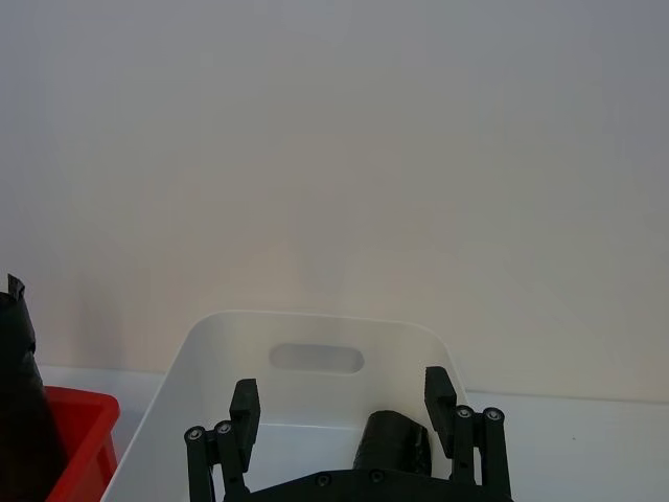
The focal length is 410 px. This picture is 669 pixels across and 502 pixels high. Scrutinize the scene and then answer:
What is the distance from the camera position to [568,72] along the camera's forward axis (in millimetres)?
280

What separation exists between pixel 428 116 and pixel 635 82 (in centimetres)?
14.3

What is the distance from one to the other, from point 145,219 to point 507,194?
29.1 cm

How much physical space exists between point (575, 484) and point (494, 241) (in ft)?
0.713

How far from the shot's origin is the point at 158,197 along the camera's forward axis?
324 millimetres

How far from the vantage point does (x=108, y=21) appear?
26.6cm

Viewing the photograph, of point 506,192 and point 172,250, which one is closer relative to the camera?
point 506,192

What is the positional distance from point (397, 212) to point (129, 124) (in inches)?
8.36

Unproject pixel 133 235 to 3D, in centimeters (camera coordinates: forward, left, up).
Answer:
(34.1, 16.6, 1.3)

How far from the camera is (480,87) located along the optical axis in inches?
11.23

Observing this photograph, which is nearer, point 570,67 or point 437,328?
point 570,67

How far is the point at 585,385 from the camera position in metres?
0.428

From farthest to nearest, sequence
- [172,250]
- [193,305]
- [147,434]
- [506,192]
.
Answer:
[193,305] → [172,250] → [506,192] → [147,434]

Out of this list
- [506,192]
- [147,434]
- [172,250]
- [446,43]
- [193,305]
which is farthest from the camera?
[193,305]

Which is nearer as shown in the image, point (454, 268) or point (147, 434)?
point (147, 434)

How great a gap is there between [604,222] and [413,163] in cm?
17.0

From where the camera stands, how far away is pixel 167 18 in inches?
10.44

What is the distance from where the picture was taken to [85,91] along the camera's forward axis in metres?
0.286

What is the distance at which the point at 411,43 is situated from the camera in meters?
0.272

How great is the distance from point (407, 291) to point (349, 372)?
0.087 metres

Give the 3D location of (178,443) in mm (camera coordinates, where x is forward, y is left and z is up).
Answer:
(286, 108, -135)

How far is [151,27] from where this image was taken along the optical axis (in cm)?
26.8

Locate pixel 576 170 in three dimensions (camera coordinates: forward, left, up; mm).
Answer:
(315, -188, 62)
